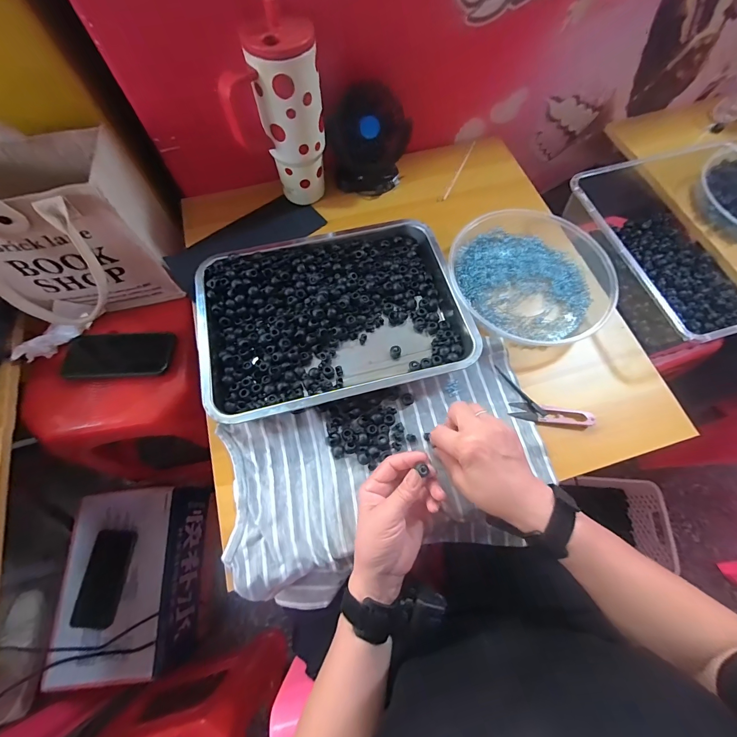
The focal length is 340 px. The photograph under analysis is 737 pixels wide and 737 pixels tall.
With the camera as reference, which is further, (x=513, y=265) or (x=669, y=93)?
(x=669, y=93)

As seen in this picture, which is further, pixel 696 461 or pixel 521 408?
pixel 696 461

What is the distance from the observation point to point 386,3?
1.383 ft

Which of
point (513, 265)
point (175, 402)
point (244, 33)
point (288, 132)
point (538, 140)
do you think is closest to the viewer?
point (244, 33)

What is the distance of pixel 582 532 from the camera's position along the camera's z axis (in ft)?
1.068

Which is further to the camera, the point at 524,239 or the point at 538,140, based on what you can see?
the point at 538,140

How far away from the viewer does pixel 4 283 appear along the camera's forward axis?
441mm

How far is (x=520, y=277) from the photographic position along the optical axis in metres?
0.500

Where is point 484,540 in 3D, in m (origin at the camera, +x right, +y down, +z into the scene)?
(0.143, 0.213, 0.417)

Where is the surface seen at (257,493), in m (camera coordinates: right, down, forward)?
(-0.131, 0.147, 0.397)

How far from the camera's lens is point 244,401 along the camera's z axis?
418 mm

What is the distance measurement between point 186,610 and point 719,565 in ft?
4.131

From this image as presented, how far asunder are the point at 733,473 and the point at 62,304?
1.547 metres

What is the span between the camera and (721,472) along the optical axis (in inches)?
35.41

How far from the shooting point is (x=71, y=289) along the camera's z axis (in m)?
0.511

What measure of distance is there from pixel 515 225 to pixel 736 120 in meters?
0.643

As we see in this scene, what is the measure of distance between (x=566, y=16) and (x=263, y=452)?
76.3cm

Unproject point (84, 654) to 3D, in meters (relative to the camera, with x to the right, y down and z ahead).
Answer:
(-0.509, 0.512, 0.604)

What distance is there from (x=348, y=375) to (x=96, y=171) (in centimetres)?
38.3

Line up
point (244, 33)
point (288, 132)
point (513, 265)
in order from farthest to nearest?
point (513, 265)
point (288, 132)
point (244, 33)

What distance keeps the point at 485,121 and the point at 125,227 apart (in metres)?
0.612

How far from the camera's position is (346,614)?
33.4 centimetres

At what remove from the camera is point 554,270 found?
1.646ft
